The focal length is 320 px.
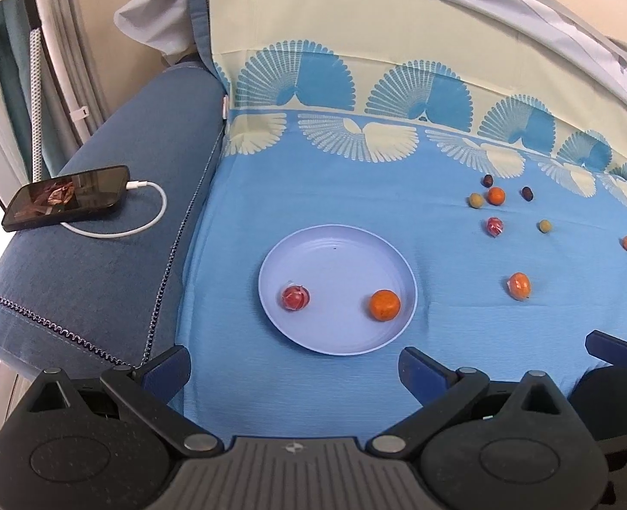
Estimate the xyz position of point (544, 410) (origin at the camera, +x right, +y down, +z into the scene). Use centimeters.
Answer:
(7.2, 4.6, 7.0)

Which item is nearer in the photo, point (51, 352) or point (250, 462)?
point (250, 462)

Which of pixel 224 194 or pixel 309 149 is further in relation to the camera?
pixel 309 149

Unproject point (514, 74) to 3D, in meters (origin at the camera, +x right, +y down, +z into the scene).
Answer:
(0.501, -0.449, 0.579)

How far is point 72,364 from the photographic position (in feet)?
0.644

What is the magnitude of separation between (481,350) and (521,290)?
0.400 feet

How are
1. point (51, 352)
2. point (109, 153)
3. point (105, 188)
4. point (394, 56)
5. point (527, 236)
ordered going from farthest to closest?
point (394, 56), point (527, 236), point (109, 153), point (105, 188), point (51, 352)

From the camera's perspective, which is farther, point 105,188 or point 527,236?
point 527,236

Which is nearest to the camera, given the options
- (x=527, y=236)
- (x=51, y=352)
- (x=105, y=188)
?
(x=51, y=352)

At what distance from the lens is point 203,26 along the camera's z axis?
53.1 cm

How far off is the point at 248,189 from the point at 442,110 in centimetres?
49.6

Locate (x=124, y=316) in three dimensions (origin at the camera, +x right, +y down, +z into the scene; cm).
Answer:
(-17.9, 5.7, 26.3)

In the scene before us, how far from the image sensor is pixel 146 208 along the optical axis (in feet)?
1.036

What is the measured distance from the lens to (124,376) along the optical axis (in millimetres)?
81

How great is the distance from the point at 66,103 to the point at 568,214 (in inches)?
47.89

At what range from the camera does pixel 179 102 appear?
0.479 meters

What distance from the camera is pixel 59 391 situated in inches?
2.66

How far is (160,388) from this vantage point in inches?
3.95

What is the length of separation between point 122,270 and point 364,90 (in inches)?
23.88

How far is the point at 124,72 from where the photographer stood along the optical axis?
73.9cm

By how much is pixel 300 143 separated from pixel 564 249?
0.577m

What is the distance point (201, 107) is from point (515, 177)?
26.62 inches

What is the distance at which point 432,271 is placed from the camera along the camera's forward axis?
0.435 meters
